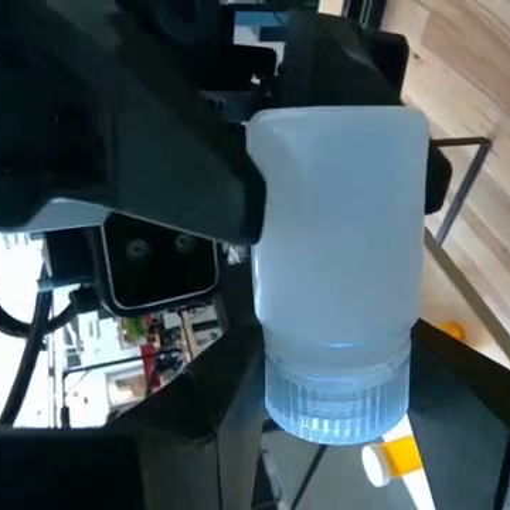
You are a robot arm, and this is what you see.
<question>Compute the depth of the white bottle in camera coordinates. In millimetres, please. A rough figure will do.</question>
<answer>91 mm.</answer>
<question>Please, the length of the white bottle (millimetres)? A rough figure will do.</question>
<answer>70 mm.</answer>
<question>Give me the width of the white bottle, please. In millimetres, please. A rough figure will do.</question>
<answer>36 mm.</answer>
